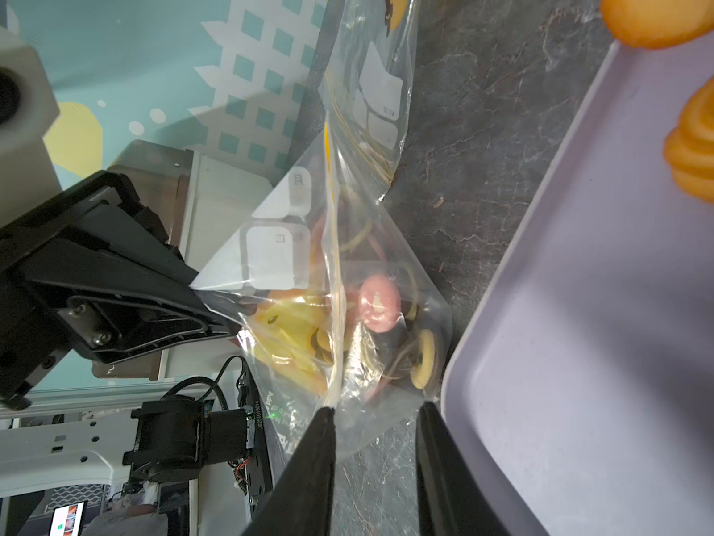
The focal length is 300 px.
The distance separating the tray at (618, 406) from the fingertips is 87 millimetres.
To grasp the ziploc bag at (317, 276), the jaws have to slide left.
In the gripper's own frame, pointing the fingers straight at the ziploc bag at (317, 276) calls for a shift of 24 millimetres left and 25 millimetres up.
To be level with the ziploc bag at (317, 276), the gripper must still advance 48 millimetres.
